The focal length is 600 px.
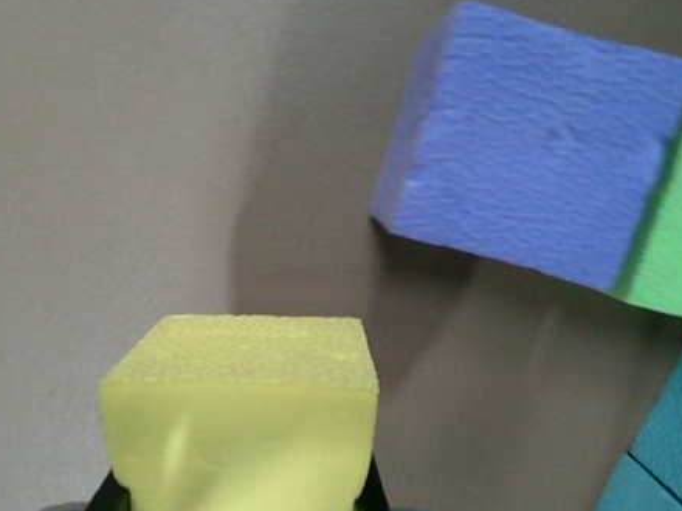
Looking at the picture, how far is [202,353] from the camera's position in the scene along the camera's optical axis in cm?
13.9

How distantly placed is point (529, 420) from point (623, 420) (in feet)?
0.112

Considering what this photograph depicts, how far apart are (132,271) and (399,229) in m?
0.108

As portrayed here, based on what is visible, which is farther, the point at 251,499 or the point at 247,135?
the point at 247,135

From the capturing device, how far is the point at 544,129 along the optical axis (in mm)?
150

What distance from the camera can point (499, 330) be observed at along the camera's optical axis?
21.9 cm

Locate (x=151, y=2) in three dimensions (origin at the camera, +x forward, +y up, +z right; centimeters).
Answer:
(19.7, 8.5, -6.4)

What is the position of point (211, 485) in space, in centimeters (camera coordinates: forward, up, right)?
(12.3, -4.8, -2.7)

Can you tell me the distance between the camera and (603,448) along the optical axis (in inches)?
8.97

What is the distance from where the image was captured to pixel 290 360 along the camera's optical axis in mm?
137

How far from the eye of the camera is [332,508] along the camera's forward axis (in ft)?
0.411

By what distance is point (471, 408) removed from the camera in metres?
0.223

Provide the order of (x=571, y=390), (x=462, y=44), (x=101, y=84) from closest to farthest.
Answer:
(x=462, y=44) < (x=101, y=84) < (x=571, y=390)

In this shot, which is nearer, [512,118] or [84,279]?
[512,118]

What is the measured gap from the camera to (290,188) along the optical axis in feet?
0.683

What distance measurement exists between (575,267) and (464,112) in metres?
0.048

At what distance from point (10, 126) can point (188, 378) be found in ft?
0.447
